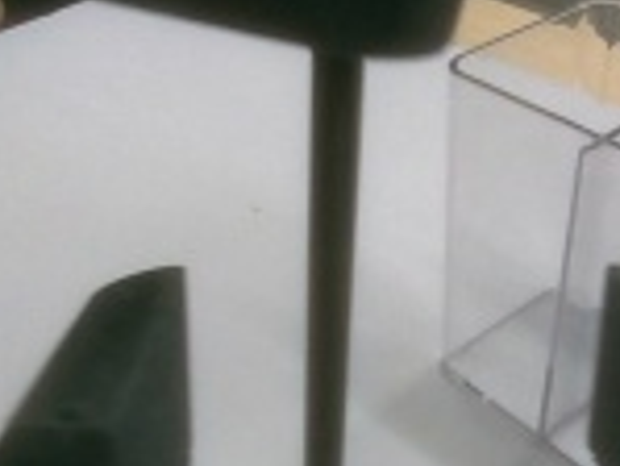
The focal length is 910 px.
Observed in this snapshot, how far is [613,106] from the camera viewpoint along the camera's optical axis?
0.24 metres

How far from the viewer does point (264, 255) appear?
1.056ft

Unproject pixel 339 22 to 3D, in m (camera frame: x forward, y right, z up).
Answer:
(0.082, 0.003, 0.019)

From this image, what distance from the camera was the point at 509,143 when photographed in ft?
0.69

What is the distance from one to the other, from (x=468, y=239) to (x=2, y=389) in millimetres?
148

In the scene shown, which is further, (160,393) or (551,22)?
(551,22)

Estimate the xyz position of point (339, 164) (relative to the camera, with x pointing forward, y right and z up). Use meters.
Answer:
(0.100, 0.003, 0.007)

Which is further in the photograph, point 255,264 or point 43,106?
point 43,106

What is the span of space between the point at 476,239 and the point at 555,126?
46 mm

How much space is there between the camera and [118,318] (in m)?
0.09

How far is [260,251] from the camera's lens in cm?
32.3

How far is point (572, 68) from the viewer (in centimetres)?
24.4

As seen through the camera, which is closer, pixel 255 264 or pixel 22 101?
pixel 255 264

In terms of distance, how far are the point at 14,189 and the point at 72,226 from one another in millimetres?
39

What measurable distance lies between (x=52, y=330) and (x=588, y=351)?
171mm

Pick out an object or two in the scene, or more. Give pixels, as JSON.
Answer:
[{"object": "handle", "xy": [330, 293]}]

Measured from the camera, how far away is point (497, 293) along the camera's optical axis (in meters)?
0.24

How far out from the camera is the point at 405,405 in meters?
0.26
